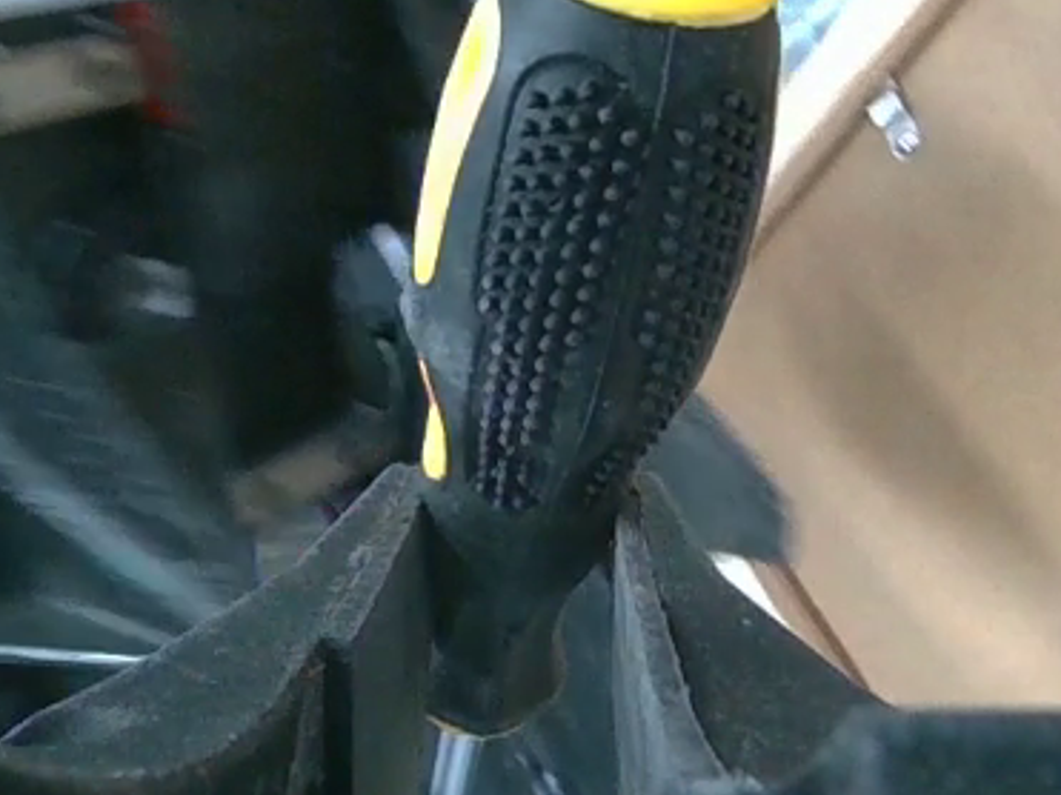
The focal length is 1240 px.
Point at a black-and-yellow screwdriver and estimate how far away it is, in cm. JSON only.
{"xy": [596, 175], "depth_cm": 9.8}
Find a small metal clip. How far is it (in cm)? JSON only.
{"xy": [890, 115], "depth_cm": 29.7}
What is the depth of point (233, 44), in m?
0.201
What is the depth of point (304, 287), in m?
0.215
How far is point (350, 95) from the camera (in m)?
0.219
